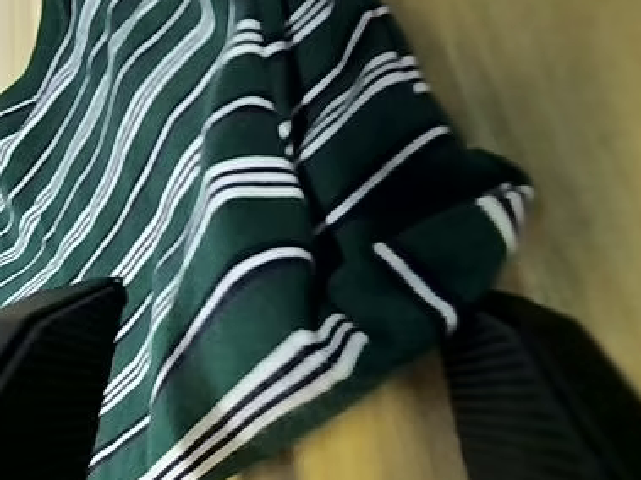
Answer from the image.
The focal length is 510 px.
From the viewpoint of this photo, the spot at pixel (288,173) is ten centimetres away.
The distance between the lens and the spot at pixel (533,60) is ten centimetres.
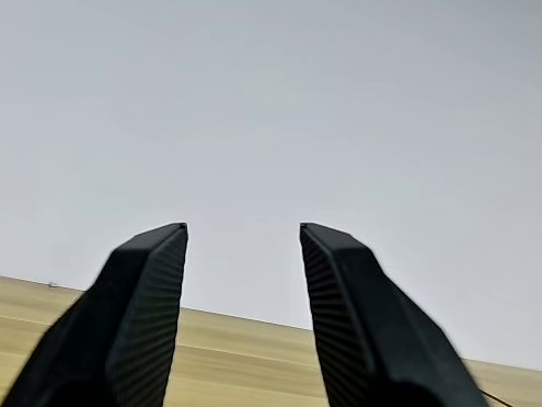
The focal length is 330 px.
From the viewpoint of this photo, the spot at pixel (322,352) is eight centimetres away.
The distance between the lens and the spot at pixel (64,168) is sixty-two centimetres.
